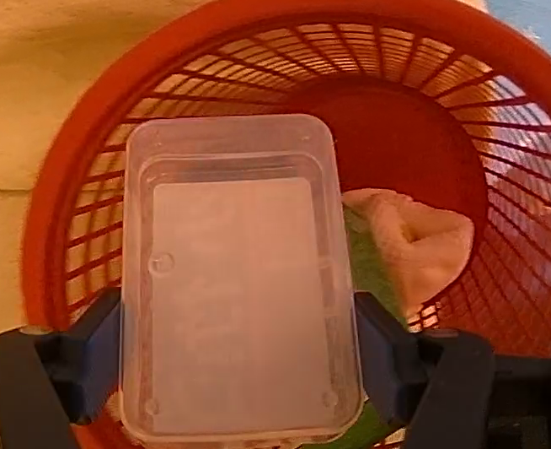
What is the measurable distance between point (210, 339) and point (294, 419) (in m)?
0.027

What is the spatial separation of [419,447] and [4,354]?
6.7 cm

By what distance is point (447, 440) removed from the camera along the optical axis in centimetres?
7.7

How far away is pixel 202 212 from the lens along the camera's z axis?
6.18 inches

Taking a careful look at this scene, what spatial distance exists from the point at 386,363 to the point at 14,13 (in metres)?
0.219

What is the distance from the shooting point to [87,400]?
0.368 ft

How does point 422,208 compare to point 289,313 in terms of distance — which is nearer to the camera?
point 289,313

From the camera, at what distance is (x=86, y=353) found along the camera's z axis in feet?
0.386

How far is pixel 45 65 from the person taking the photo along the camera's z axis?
29.0cm

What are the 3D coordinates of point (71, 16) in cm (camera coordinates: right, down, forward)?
(-8.8, -8.9, 25.5)

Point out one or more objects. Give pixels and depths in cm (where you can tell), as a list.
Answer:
- clear rectangular plastic box [236, 274]
- pale cloth [416, 230]: 33.6 cm

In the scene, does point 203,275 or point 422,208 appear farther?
point 422,208

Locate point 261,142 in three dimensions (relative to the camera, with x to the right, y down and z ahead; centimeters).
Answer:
(-0.4, -2.1, 16.5)

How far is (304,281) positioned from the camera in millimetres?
153

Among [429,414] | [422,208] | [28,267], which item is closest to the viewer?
[429,414]

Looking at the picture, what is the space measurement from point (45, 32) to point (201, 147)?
14.3cm

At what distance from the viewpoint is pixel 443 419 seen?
0.082 m

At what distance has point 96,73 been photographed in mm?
300
